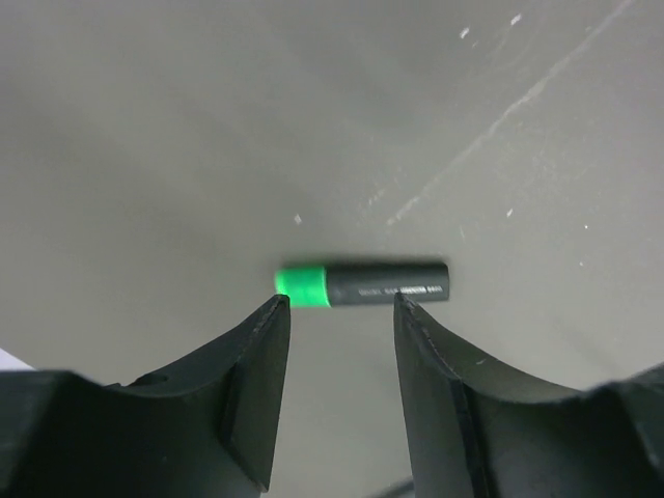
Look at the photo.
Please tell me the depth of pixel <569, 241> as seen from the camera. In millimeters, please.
219 mm
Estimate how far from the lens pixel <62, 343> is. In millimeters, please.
361 mm
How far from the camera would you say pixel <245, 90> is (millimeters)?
212 mm
